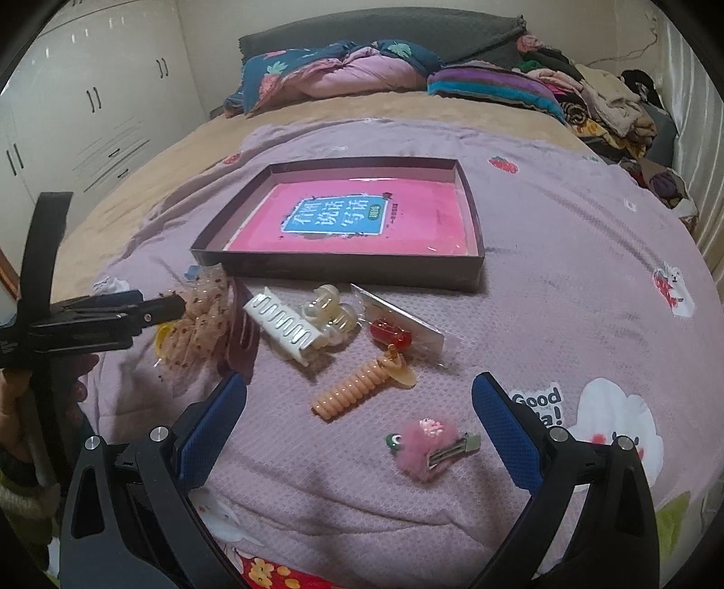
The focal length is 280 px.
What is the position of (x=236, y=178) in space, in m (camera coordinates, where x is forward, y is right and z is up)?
(0.446, -0.227, 0.221)

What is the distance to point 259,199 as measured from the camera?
1.296ft

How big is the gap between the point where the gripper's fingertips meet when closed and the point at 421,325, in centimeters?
7.1

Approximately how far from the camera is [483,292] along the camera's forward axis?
236mm

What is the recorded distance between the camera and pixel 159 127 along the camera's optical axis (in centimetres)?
163.5

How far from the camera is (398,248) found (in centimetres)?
28.4

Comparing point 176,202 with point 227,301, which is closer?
point 227,301

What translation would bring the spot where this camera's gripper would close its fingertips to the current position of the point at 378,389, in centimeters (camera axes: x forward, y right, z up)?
(6.6, 1.2, -3.0)

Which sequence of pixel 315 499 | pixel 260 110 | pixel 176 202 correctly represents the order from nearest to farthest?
pixel 315 499, pixel 176 202, pixel 260 110

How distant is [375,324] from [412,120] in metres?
0.621

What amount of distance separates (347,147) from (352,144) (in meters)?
0.016

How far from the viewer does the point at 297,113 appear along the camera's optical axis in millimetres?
911

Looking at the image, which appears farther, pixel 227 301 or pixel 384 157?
pixel 384 157

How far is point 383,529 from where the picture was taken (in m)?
0.138

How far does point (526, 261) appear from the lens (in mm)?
254

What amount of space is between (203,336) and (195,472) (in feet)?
0.495

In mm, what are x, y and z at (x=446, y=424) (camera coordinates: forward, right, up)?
(148, 52, -76)

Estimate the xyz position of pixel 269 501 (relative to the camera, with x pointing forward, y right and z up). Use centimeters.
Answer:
(14.8, -6.3, -14.2)

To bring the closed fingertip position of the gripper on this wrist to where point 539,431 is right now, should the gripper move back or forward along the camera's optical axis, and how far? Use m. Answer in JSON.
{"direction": "back", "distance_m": 0.061}

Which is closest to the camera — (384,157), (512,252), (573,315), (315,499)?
(315,499)

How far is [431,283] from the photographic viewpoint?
9.53 inches

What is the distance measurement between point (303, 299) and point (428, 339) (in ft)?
0.408

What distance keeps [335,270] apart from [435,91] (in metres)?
1.136

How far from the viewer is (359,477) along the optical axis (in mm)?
155

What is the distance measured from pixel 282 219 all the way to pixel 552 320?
0.334 metres

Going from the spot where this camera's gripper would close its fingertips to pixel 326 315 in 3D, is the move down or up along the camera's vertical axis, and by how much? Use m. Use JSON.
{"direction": "up", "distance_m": 0.023}

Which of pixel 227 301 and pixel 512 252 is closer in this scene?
pixel 227 301
